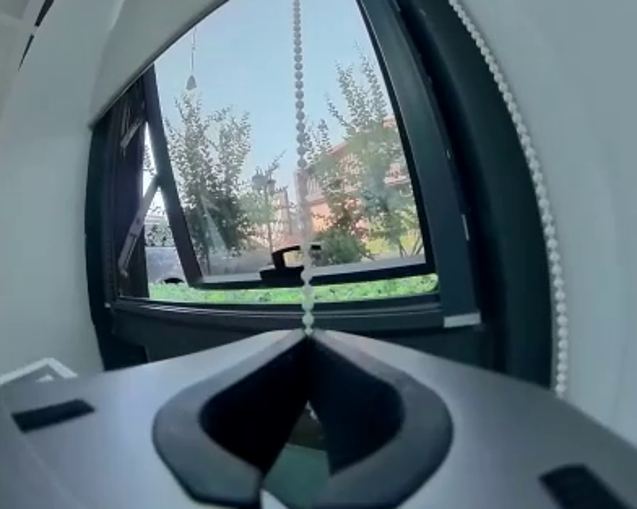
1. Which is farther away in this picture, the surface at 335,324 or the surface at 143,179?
the surface at 143,179
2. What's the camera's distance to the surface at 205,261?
66.5 cm
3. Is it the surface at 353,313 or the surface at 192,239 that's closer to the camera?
the surface at 353,313
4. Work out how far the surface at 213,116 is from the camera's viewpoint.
52.8 cm
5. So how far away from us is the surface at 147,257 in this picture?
59.8 cm
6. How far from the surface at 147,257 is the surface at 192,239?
13.8 cm
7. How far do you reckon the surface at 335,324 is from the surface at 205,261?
53.7 cm
